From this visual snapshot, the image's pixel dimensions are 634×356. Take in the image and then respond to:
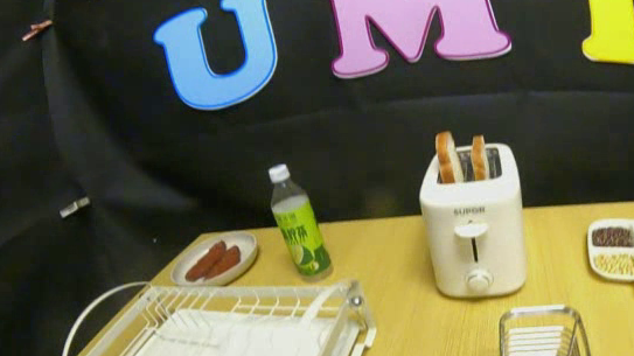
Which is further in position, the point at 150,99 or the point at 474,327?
the point at 150,99

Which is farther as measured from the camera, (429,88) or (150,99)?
(150,99)

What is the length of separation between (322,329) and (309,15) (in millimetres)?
642

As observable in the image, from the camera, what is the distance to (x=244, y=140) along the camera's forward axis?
848 millimetres

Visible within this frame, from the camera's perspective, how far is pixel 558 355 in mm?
260

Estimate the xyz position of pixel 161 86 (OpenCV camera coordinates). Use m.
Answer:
(-0.388, -0.266, 0.861)

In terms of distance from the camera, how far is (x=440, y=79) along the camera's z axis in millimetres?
673

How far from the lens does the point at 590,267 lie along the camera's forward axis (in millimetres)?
402

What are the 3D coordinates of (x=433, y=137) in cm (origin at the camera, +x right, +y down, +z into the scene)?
(22.0, -9.5, 71.5)

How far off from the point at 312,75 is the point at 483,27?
341mm

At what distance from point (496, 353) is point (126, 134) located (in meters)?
1.013

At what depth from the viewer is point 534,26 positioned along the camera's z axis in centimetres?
58.2

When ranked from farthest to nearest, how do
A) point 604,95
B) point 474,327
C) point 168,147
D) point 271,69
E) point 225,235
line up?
point 168,147 → point 225,235 → point 271,69 → point 604,95 → point 474,327

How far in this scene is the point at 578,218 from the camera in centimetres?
52.6

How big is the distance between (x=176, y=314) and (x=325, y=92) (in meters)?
0.540

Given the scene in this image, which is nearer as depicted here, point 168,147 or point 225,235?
point 225,235

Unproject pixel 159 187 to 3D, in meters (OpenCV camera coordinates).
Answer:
(-0.440, 0.009, 1.003)

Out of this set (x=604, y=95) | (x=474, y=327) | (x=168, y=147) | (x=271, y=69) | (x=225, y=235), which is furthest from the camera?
(x=168, y=147)

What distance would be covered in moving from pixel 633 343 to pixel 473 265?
218 millimetres

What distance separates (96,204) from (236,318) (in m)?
0.768

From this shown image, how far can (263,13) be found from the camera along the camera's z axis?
0.726m

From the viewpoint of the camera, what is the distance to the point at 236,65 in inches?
30.89

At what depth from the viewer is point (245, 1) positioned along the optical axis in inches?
28.63
